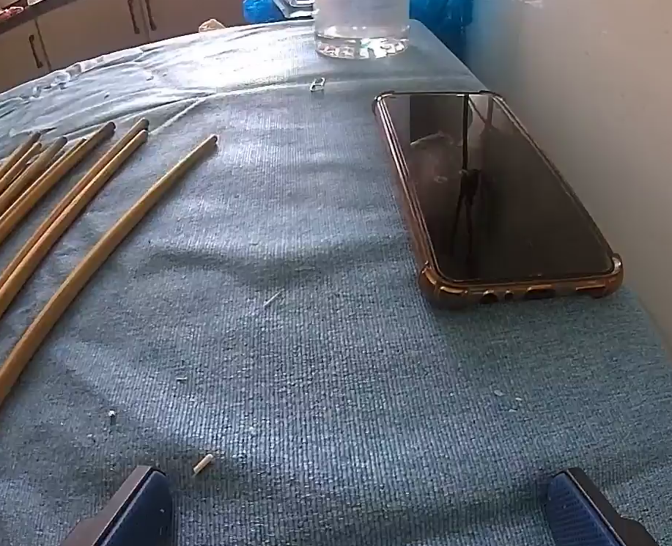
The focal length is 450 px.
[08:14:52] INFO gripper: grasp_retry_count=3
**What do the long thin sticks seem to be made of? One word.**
Wood

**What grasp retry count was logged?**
The logged grasp retry count was 3.

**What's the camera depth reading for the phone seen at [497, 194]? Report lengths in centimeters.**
18.1 centimeters.

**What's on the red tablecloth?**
The cloth is blue-grey, not red

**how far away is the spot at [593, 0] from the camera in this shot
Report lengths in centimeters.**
27.2 centimeters.

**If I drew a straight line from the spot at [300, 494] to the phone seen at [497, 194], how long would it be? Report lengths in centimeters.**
14.1 centimeters.

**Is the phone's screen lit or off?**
It looks off

